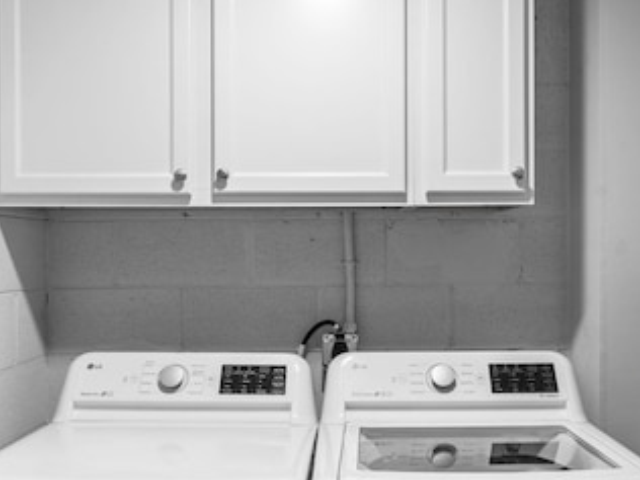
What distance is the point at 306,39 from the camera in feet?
6.67

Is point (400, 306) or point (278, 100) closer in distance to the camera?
point (278, 100)

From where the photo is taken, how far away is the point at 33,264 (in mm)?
2335

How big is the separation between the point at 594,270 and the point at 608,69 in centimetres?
58

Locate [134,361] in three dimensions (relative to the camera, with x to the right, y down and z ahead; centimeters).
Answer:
(-51, 34, 216)

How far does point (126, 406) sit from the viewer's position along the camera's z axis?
6.84ft

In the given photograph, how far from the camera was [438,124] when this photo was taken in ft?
6.68

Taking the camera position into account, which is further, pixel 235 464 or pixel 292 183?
pixel 292 183

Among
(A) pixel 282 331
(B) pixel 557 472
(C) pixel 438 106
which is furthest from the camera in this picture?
(A) pixel 282 331

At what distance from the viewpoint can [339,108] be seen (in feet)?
6.68

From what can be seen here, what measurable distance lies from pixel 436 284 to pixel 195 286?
76 cm

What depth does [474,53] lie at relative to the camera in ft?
6.67

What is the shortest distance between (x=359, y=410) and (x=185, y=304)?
2.27ft

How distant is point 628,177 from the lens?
7.27 feet

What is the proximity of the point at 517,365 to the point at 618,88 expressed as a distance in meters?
0.85

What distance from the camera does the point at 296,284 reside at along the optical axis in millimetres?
2421

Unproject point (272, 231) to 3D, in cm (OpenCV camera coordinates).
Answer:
(-15, -2, 242)

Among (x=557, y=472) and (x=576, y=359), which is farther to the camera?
(x=576, y=359)

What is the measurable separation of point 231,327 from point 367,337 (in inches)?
16.8

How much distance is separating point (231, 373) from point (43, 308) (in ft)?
2.27

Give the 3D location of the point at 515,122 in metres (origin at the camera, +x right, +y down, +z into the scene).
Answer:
(0.52, -0.31, 2.03)

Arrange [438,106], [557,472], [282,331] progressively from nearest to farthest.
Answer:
1. [557,472]
2. [438,106]
3. [282,331]

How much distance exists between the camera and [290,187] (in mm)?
2042
